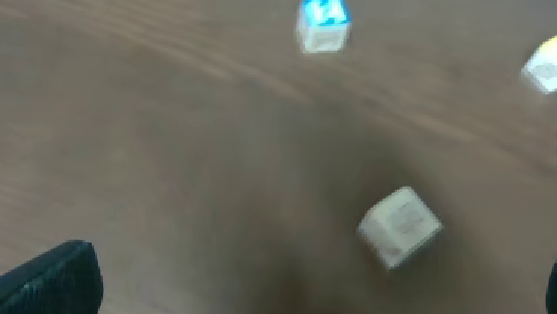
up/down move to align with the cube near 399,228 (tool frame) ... down by 11.3cm
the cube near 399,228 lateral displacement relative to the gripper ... right by 4.4cm
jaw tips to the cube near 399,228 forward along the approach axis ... 14.0cm
